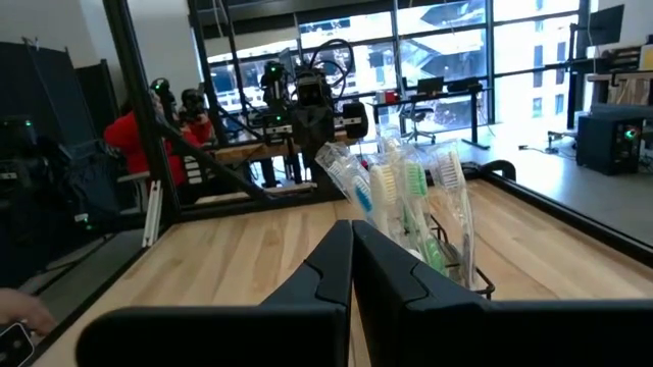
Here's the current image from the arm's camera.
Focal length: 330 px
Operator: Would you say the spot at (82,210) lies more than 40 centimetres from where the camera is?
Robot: yes
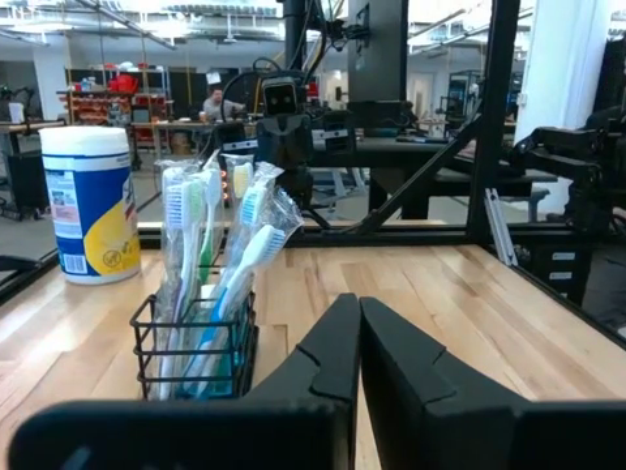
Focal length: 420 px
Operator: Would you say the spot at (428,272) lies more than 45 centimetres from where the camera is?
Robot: yes
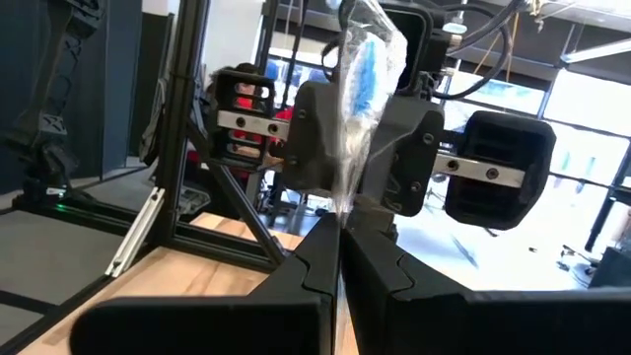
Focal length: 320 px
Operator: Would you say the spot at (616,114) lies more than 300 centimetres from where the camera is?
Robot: yes
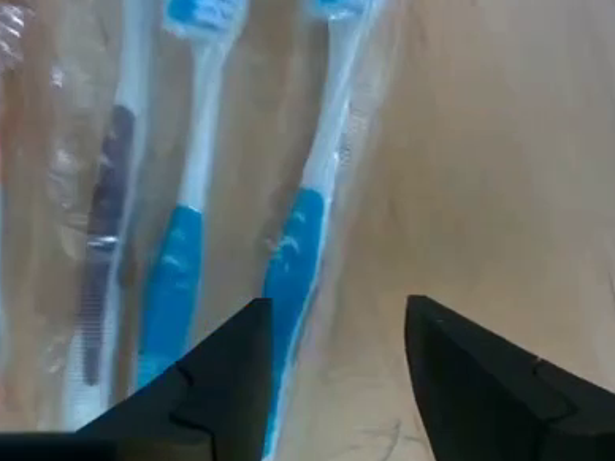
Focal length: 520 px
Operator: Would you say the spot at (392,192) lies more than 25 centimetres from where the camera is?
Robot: no
